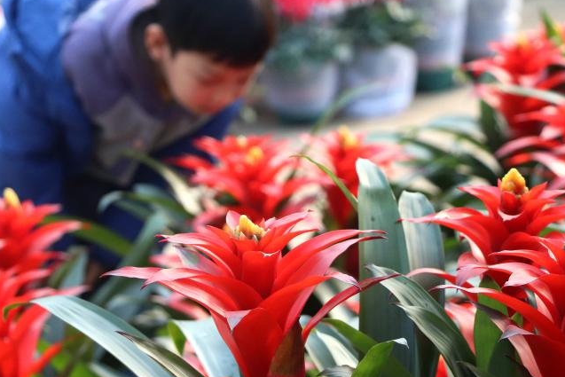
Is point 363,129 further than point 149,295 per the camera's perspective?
Yes

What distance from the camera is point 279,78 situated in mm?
5651

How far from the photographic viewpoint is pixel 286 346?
0.98 meters

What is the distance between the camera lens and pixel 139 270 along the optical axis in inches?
39.7

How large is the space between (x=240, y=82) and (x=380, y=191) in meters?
1.07

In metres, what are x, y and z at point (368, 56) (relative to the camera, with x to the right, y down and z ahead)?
(0.47, -0.72, 5.81)

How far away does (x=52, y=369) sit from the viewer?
1.67 metres

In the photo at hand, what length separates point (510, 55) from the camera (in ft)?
7.81

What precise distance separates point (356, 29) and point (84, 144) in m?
3.45

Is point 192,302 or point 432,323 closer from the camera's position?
point 432,323

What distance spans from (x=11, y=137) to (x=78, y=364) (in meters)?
1.10

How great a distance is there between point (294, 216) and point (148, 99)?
1.50 metres

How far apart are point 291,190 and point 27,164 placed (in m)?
0.94

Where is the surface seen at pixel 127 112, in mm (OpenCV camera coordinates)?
(-364, -179, 2499)

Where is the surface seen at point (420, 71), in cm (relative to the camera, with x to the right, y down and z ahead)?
(81, -68, 622)

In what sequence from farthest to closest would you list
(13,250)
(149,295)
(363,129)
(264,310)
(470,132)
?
(363,129)
(470,132)
(149,295)
(13,250)
(264,310)

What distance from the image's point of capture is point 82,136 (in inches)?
100

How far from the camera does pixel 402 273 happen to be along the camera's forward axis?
48.9 inches

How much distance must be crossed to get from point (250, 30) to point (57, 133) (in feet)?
2.16

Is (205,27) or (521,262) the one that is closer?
(521,262)

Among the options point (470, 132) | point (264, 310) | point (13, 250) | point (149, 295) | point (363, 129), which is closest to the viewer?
point (264, 310)

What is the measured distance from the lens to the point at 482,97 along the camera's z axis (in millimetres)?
2311

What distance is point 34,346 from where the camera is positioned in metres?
1.41
